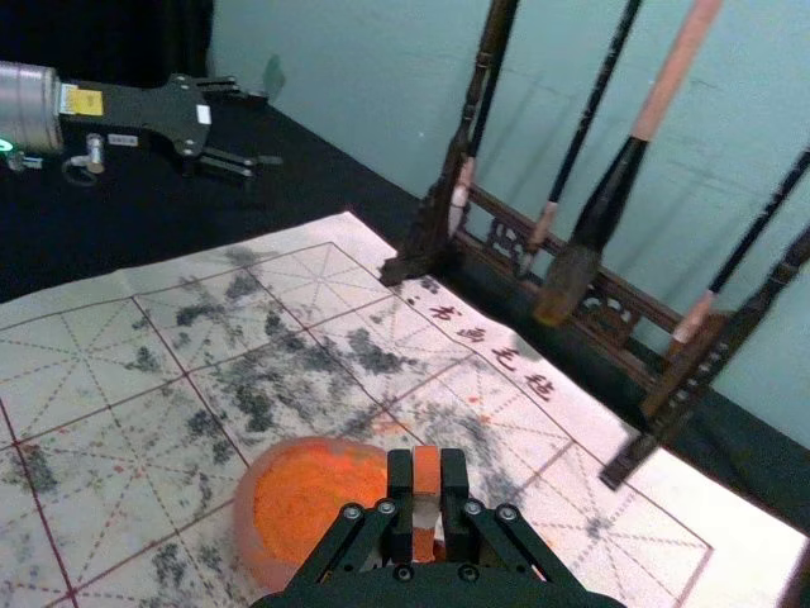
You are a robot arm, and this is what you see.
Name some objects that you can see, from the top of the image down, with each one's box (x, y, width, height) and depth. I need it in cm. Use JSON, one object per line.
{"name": "calligraphy brush", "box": [533, 0, 188, 326], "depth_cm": 33.8}
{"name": "calligraphy brush", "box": [448, 1, 70, 237], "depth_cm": 42.0}
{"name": "dark wooden brush stand", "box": [381, 185, 345, 304], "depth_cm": 35.9}
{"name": "orange bowl", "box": [234, 437, 153, 156], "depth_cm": 27.4}

